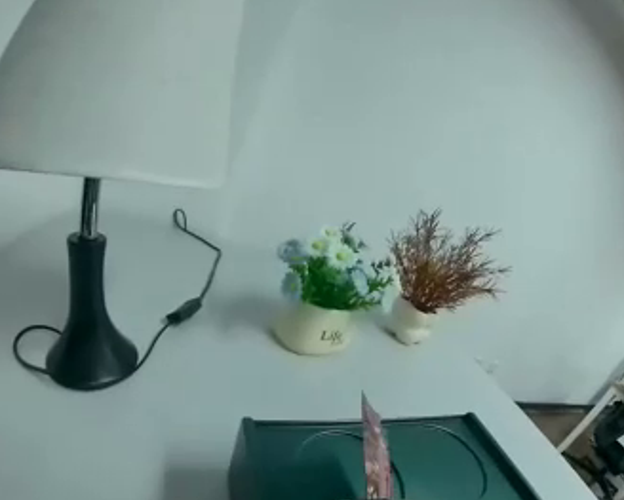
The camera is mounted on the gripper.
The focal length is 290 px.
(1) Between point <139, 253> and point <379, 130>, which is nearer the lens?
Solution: point <139, 253>
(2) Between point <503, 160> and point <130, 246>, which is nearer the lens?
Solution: point <130, 246>
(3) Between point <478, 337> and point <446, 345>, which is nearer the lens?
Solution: point <446, 345>
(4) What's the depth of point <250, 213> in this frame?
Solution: 88.5 cm
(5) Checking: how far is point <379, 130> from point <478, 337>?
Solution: 119.3 cm
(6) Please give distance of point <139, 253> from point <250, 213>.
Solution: 38.9 cm
